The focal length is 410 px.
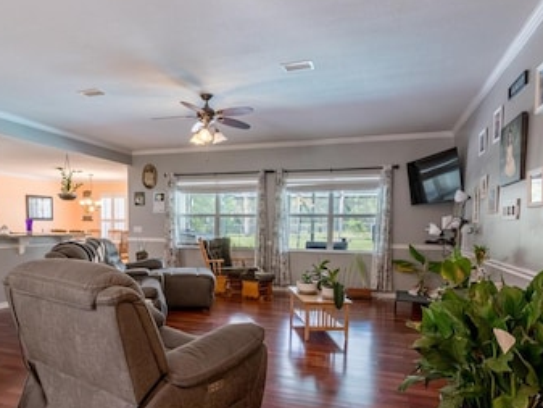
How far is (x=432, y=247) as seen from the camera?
686cm

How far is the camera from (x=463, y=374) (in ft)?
5.96

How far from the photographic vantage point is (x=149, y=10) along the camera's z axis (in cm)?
297

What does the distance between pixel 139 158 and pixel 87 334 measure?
712 centimetres

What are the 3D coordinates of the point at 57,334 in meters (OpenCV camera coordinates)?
(-0.98, 0.60, 1.72)

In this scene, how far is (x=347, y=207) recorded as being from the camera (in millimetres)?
7435

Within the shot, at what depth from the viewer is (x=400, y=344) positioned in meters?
4.14

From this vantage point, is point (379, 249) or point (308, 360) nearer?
point (308, 360)

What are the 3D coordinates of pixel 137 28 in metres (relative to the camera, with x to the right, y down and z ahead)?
(-1.03, -1.29, 3.21)

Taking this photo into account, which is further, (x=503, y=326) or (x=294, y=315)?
(x=294, y=315)

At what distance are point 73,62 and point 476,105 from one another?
4.47 meters

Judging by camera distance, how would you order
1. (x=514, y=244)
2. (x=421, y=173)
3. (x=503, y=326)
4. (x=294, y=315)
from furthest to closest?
(x=421, y=173), (x=294, y=315), (x=514, y=244), (x=503, y=326)

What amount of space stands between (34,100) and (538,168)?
16.7ft

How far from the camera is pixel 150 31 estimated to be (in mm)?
3269

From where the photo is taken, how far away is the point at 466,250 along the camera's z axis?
5324 mm

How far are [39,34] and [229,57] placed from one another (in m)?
1.53

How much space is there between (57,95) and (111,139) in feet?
8.23

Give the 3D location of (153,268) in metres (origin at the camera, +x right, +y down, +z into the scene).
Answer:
(-1.74, 0.96, 5.75)

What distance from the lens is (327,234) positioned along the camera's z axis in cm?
745

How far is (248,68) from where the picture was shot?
4.06m

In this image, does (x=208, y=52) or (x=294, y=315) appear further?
(x=294, y=315)

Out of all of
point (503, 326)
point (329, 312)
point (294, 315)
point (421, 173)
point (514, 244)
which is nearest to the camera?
point (503, 326)

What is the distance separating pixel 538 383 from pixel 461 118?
199 inches
